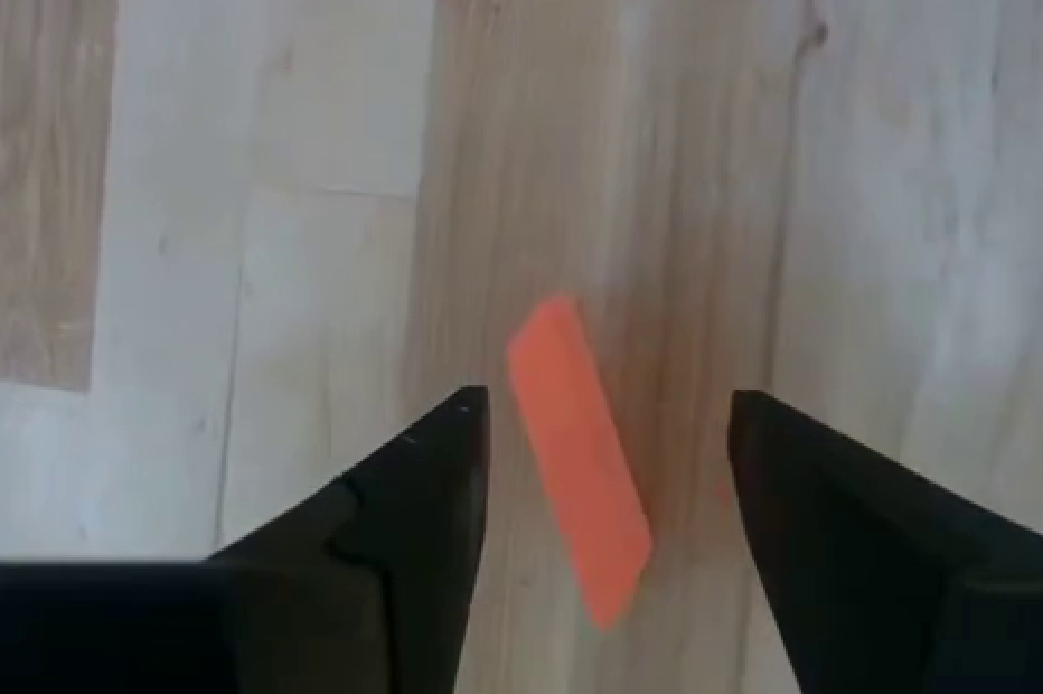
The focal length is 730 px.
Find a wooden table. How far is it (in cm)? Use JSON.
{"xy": [945, 155], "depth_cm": 12.9}
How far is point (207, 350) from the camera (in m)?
0.17
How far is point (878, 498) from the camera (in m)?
0.07
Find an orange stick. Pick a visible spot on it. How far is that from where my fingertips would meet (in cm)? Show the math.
Where the fingertips would meet: at (613, 418), depth ≈ 10.9 cm
Orange stick: at (578, 457), depth ≈ 14.9 cm
Ahead = object depth - fingertip depth = 14.9 - 10.9 = 4.0 cm
Right of the fingertips ≈ -0.3 cm
Down from the fingertips ≈ 1.5 cm
Total distance = √(ahead² + right² + down²) = √(4.0² + (-0.3)² + 1.5²) = 4.3 cm
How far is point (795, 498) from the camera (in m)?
0.08
